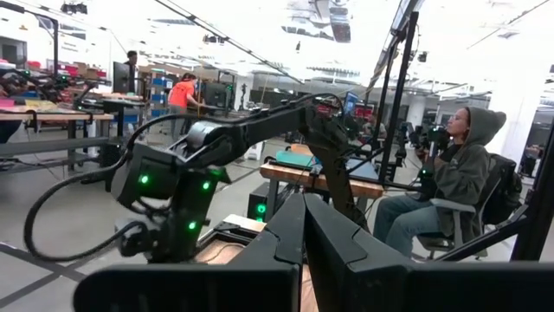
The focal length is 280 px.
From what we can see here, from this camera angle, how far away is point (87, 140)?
11.206 ft

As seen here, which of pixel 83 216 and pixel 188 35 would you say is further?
pixel 188 35

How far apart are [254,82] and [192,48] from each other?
1.412 m

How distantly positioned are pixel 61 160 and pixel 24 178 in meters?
0.410

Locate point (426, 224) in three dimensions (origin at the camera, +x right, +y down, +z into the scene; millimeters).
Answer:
(964, 435, 1820)

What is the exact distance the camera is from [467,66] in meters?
4.635

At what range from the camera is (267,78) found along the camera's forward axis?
562.1 cm

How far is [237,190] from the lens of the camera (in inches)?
157.04

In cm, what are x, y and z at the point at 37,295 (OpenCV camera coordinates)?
(-142.5, 80.8, 164.0)

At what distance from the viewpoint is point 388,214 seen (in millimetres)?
2091

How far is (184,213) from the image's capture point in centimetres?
38.5

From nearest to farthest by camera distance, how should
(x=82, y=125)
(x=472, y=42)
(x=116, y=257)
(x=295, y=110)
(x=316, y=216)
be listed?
(x=316, y=216)
(x=295, y=110)
(x=116, y=257)
(x=82, y=125)
(x=472, y=42)

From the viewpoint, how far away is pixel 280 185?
7.220 feet

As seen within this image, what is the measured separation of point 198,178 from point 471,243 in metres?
0.623

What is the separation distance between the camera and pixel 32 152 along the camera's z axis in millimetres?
2924

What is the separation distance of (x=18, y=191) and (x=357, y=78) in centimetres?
517.9

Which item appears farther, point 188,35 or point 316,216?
point 188,35
